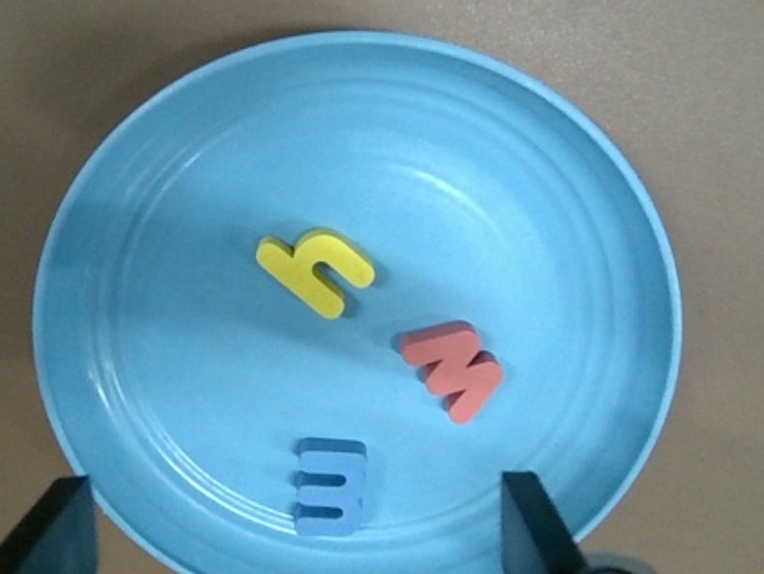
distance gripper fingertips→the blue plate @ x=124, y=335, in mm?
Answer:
Around 93 mm to the blue plate @ x=124, y=335.
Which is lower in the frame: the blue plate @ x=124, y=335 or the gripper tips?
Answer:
The gripper tips are lower in the frame.
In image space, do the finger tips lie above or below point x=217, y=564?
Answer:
The finger tips appear above point x=217, y=564 in the image.
